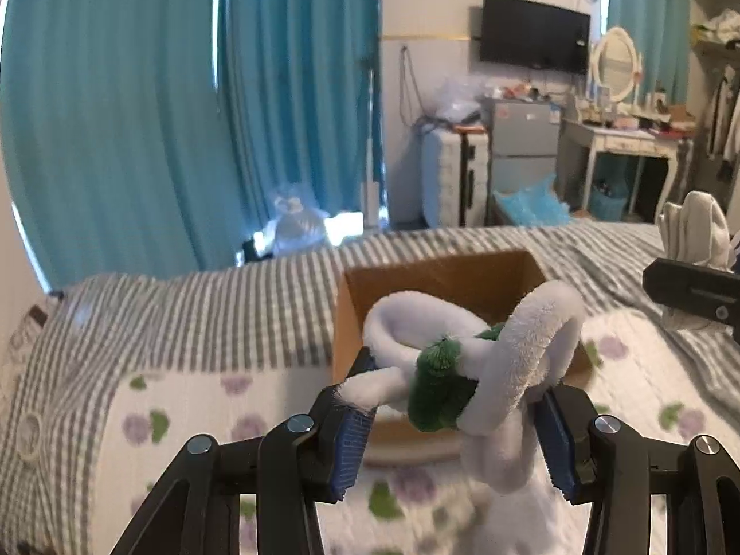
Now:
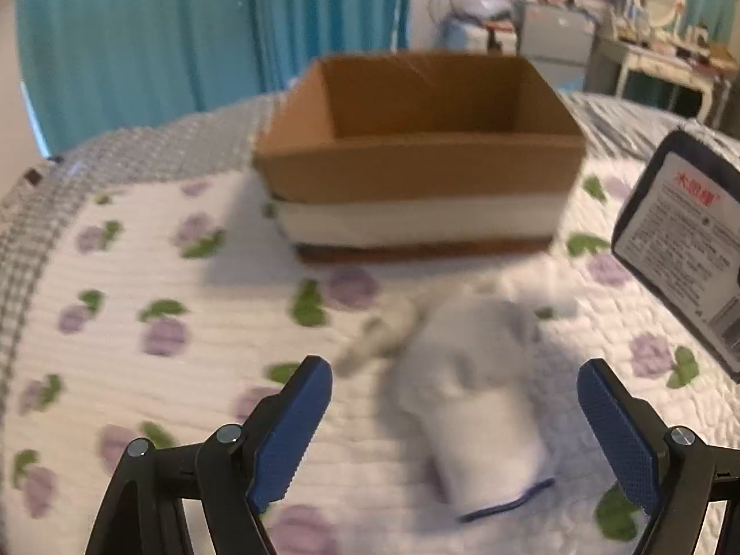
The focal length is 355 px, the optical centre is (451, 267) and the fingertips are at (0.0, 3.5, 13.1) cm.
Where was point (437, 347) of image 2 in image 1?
[499, 535]
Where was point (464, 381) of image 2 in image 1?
out of view
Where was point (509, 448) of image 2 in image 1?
out of view
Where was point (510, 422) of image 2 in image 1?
out of view
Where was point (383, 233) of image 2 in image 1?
[432, 440]
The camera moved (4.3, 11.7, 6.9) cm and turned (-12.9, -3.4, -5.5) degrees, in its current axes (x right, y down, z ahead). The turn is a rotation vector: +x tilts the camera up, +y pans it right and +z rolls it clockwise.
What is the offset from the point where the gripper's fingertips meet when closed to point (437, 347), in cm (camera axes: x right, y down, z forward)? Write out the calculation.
Match in image 1: (499, 535)
Lens distortion: too large to triangulate
Estimated depth ~ 18.6 cm
Right of the camera = (x - centre x) * depth / focal length = (437 - 451) * 18.6 / 355 = -0.7 cm
Down from the camera = (y - centre y) * depth / focal length = (347 - 267) * 18.6 / 355 = 4.2 cm
From the fingertips = (right, down, depth) - fingertips = (-0.7, 4.2, 18.6) - (0.0, 3.5, 13.1) = (-0.7, 0.7, 5.5) cm
Is that point where the fingertips would close? no
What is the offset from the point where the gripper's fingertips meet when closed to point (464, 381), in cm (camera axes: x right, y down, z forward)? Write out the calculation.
Match in image 1: out of view, so can't triangulate
Estimated depth ~ 17.0 cm
Right of the camera ~ 0.7 cm
Down from the camera ~ 5.6 cm
From the fingertips = (right, down, depth) - fingertips = (0.7, 5.6, 17.0) - (0.0, 3.5, 13.1) = (0.7, 2.1, 3.9) cm
Is that point where the fingertips would close? no
